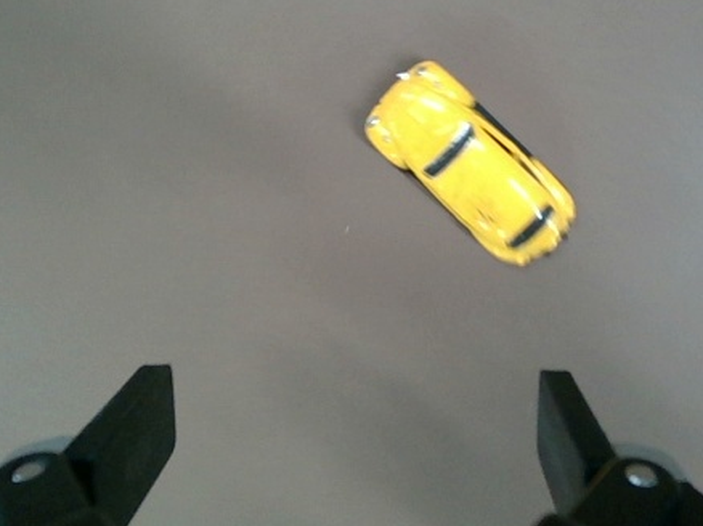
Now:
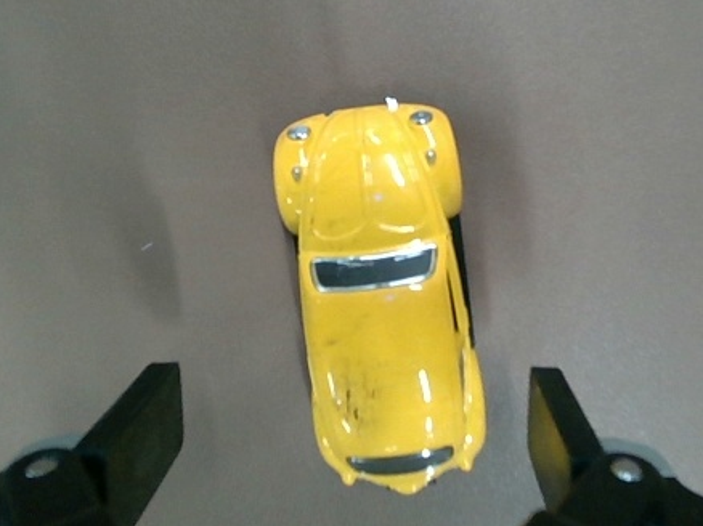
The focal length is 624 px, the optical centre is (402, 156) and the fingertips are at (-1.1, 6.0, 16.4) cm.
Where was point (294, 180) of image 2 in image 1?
[387, 143]
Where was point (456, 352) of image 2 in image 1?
[518, 161]
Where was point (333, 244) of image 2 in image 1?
[424, 156]
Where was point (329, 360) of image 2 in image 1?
[463, 204]
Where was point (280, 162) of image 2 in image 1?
[374, 140]
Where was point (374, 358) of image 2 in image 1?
[478, 186]
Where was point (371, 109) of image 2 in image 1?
[396, 85]
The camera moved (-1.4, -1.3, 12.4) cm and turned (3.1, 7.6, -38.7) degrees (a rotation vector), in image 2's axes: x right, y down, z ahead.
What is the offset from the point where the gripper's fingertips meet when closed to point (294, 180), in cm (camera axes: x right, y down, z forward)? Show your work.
Match in image 1: (387, 143)
Lens distortion: small
Corrected for the turn = (387, 143) rotated by (-3.1, -7.6, 38.7) degrees = (310, 141)
Parallax in y = 141 − 180 = -39 px
Pixels from centre = 141 − 156 = -15 px
Depth = (focal length × move down − pixels from centre × move ahead) ÷ parallax = (624 × (-1.3) − (-15) × 12.4) ÷ (-39) = (-811.2 − (-186)) ÷ (-39) = -625.2 ÷ (-39) = 16.0 cm
Right of the camera = (x − centre x) × depth ÷ focal length = (294 − 402) × 16.0 ÷ 624 = -2.8 cm
Down from the camera = (y − centre y) × depth ÷ focal length = (180 − 156) × 16.0 ÷ 624 = 0.6 cm
From the fingertips = (right, down, depth) − fingertips = (-2.8, 0.6, 16.0) − (-1.1, 6.0, 16.4) = (-1.7, -5.4, -0.4) cm
Between the fingers? no
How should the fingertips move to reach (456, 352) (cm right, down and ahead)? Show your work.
Match in image 1: (518, 161)
Lens distortion: small
Corrected for the turn = (518, 161) rotated by (-3.1, -7.6, 38.7) degrees = (401, 236)
Parallax in y = 236 − 352 = -116 px
Pixels from centre = 236 − 156 = 80 px
Depth = (focal length × move down − pixels from centre × move ahead) ÷ parallax = (624 × (-1.3) − 80 × 12.4) ÷ (-116) = (-811.2 − 992) ÷ (-116) = -1803.2 ÷ (-116) = 15.5 cm
Right of the camera = (x − centre x) × depth ÷ focal length = (456 − 402) × 15.5 ÷ 624 = 1.3 cm
Down from the camera = (y − centre y) × depth ÷ focal length = (352 − 156) × 15.5 ÷ 624 = 4.9 cm
From the fingertips = (right, down, depth) − fingertips = (1.3, 4.9, 15.5) − (-1.1, 6.0, 16.4) = (2.4, -1.1, -0.9) cm
Between the fingers? maybe
